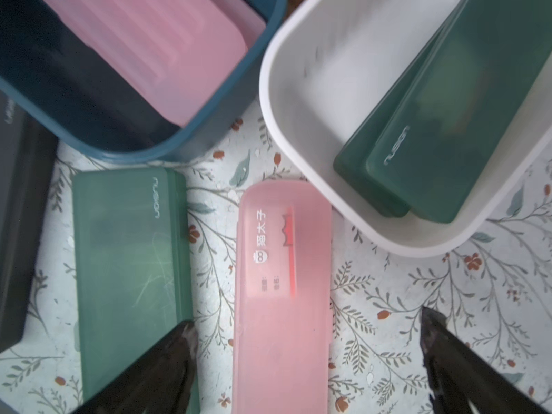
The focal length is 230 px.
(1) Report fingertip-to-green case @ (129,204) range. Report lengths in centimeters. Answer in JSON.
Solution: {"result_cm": 15.8}
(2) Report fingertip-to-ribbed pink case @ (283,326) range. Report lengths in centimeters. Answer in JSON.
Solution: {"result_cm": 10.2}
